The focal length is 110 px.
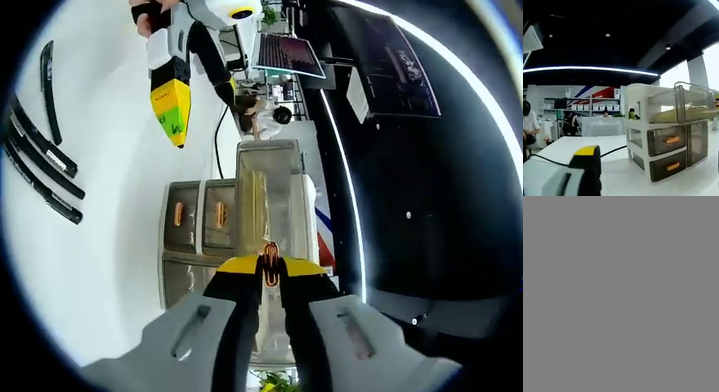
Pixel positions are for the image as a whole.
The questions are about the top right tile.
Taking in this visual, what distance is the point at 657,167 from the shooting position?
0.188 meters

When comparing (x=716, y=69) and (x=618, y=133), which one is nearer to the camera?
(x=618, y=133)

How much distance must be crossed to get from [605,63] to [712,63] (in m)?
3.454

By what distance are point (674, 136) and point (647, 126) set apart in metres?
0.077

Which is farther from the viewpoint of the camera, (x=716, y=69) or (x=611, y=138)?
(x=716, y=69)

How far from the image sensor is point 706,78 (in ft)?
6.528

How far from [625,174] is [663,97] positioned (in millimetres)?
236

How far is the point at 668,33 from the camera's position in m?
2.017

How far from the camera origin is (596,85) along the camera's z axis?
5384 millimetres

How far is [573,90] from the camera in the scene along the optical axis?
5.014 meters

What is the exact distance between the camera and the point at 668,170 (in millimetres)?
190

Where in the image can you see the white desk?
[635,189]

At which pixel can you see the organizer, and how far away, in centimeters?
(658, 130), 20.7 centimeters

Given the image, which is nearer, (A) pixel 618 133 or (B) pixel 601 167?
(B) pixel 601 167

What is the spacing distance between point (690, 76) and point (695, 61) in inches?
19.48

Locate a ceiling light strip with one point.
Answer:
[589, 67]

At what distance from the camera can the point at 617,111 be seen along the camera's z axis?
5.281 m

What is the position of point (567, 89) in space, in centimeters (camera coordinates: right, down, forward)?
(-277.1, -42.9, 492.6)

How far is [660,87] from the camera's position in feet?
0.729

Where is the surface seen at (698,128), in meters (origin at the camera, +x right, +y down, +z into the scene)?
(0.217, 0.090, 0.236)
